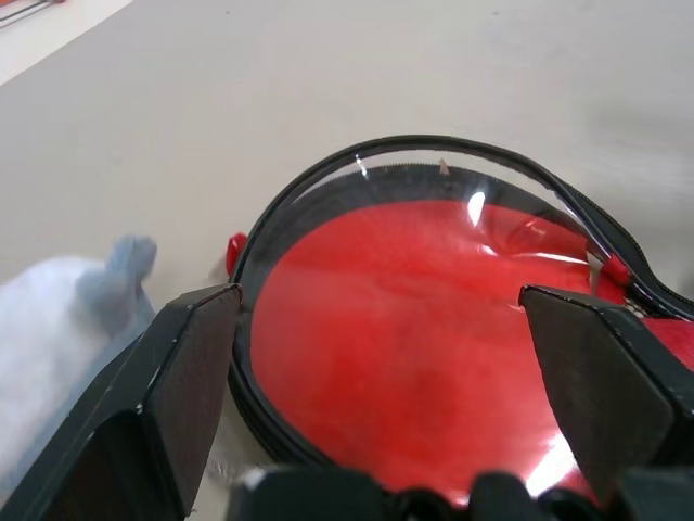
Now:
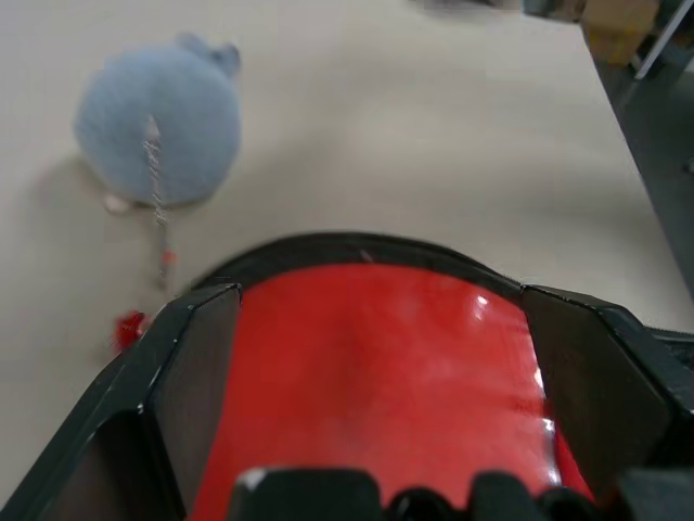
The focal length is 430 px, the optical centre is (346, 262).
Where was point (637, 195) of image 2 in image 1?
out of view
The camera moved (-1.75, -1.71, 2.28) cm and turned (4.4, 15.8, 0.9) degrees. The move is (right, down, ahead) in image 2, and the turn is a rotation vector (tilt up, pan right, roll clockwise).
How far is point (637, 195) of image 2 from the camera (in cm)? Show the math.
Same point in image 1: out of view, so can't triangulate
Estimated depth ≈ 30.2 cm
